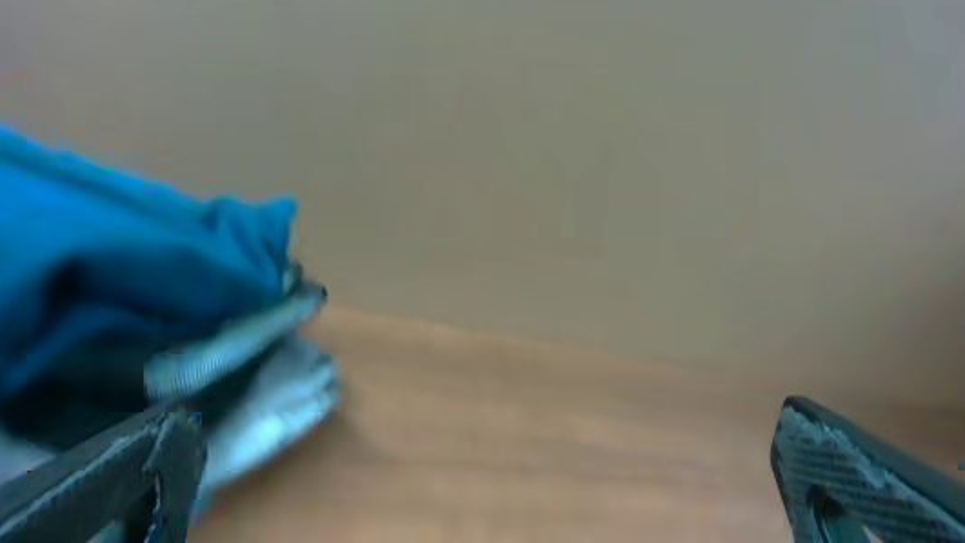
Question: How far forward, along the gripper's axis, is the blue fabric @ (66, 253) from the tips of the jaws?
Answer: Something like 0.14 meters.

Question: what's the side-to-side gap from the fingers to the blue fabric
Answer: 0.17 meters left, roughly.

